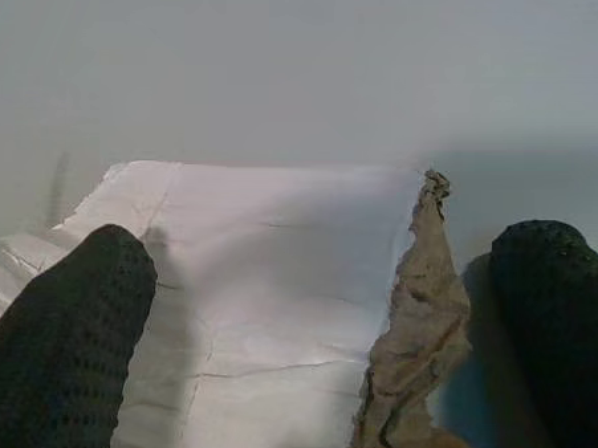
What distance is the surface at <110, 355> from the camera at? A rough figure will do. 8 cm
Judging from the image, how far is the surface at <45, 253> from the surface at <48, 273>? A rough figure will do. 4 cm
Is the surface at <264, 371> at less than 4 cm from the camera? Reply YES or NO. NO
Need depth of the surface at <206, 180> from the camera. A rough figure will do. 12 cm
